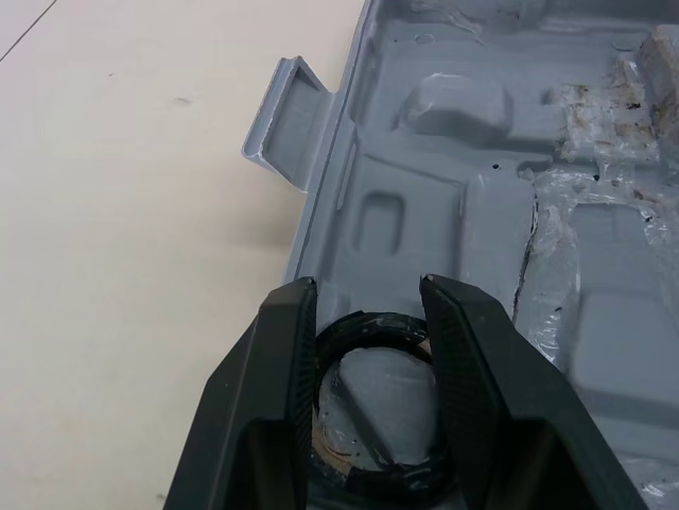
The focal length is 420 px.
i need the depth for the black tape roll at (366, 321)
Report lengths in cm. 10.5 cm
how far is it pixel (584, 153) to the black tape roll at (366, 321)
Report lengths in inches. 3.5 in
